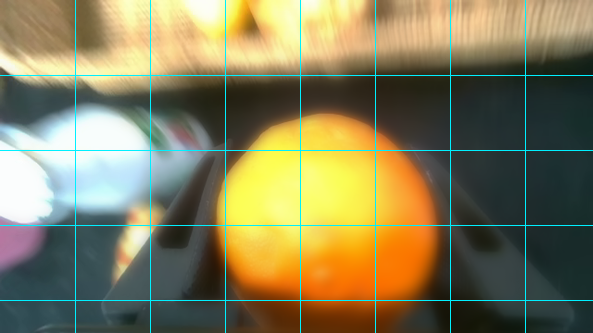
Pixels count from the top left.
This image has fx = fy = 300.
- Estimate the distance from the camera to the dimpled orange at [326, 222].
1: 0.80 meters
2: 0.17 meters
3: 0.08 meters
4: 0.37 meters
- 3
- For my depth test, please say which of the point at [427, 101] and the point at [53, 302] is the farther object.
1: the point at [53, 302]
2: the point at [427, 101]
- 1
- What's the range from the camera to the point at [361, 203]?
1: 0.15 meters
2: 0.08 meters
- 2
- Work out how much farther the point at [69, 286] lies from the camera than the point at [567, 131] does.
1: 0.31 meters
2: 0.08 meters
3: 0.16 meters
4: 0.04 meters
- 2
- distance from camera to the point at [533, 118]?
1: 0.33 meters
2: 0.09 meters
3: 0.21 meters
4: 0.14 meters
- 3
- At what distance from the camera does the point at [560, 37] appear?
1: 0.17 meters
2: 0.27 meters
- 1
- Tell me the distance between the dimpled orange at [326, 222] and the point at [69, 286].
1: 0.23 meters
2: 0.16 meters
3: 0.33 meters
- 3
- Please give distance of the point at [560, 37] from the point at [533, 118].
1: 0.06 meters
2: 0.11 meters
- 1
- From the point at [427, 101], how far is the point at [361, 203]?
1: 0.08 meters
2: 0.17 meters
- 2
